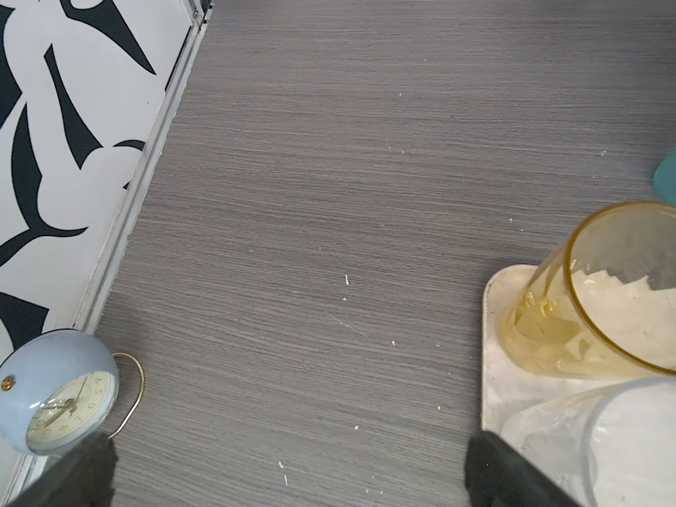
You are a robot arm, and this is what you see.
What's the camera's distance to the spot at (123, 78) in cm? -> 40.9
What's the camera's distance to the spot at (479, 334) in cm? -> 33.2
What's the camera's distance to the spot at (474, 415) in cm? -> 31.0
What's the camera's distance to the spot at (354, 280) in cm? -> 35.0
